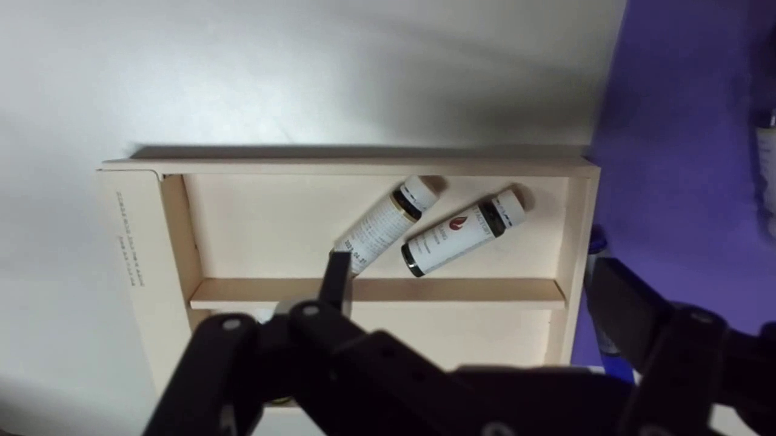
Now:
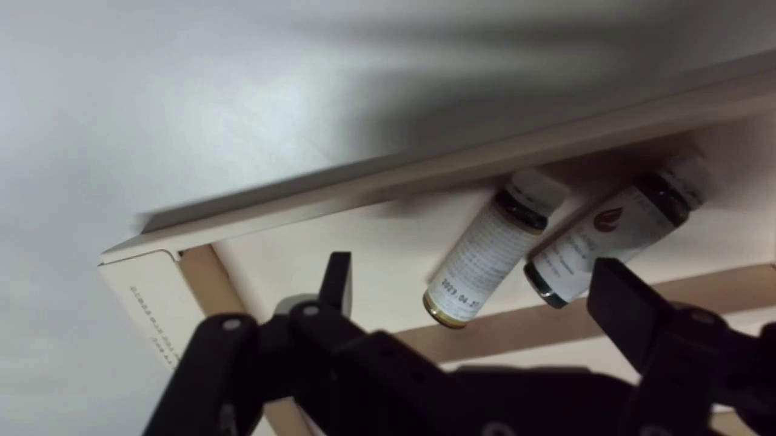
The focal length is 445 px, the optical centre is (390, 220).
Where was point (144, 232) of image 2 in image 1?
[134, 157]
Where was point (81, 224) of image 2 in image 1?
[81, 138]
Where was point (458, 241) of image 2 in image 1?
[362, 216]
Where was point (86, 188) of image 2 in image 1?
[96, 112]
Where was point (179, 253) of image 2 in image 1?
[163, 175]
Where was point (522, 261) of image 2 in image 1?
[401, 239]
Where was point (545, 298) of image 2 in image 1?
[410, 267]
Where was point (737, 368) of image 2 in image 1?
on the gripper
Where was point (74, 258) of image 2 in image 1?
[64, 163]
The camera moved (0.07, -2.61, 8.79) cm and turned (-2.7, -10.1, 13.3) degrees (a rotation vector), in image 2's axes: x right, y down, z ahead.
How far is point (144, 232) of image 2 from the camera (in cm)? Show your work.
In image 1: (134, 157)
Lens distortion: small
Corrected for the turn = (134, 157) rotated by (2.7, 10.1, -13.3) degrees = (219, 189)
Shift in x = 219 - 144 = 75 px
Pixels from centre = 219 - 390 = -171 px
Depth = (focal length · move right - pixels from centre · move ahead) / shift = (445 · 0.07 - (-171) · 8.79) / 75 = (31.15 - (-1503.09)) / 75 = 1534.24 / 75 = 20.5 cm
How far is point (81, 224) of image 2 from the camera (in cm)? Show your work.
In image 1: (81, 138)
Lens distortion: small
Corrected for the turn = (81, 138) rotated by (2.7, 10.1, -13.3) degrees = (172, 184)
Shift in x = 172 - 81 = 91 px
Pixels from centre = 172 - 390 = -218 px
Depth = (focal length · move right - pixels from centre · move ahead) / shift = (445 · 0.07 - (-218) · 8.79) / 91 = (31.15 - (-1916.22)) / 91 = 1947.37 / 91 = 21.4 cm
